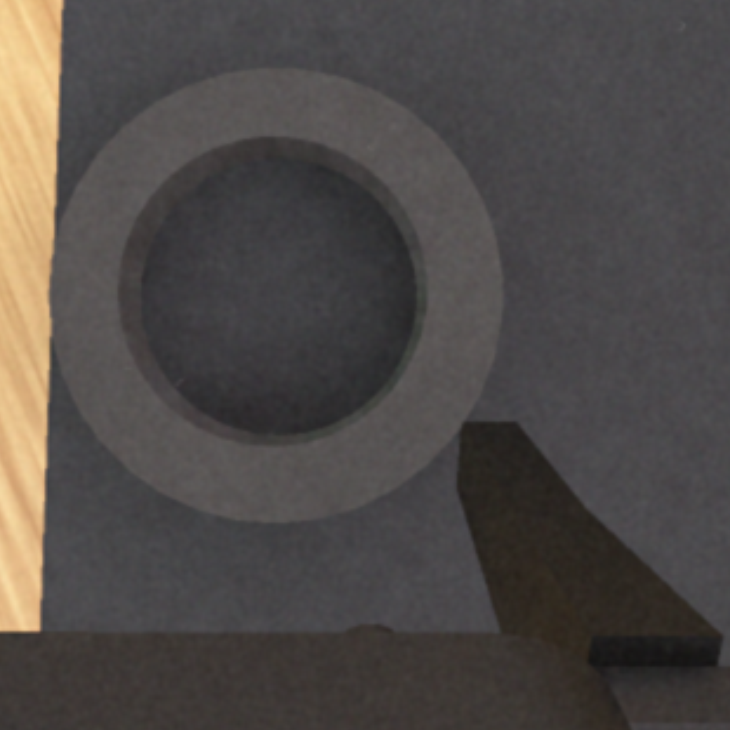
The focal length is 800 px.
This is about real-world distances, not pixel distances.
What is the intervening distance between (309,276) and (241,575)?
0.267ft

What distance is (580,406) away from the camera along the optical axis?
0.223m

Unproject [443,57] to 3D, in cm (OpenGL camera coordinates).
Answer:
(2.2, 8.5, -21.9)

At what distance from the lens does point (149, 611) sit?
0.719ft

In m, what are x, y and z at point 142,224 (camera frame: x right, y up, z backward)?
(-0.058, 0.036, -0.200)

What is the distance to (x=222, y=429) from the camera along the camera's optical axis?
0.683 ft

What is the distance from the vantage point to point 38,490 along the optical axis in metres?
0.217

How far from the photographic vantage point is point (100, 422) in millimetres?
193

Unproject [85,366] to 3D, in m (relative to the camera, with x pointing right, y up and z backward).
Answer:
(-0.069, -0.001, -0.193)

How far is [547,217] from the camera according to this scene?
0.726 ft

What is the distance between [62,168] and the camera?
8.45 inches

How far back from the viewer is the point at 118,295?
194mm

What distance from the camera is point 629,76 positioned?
0.726 feet
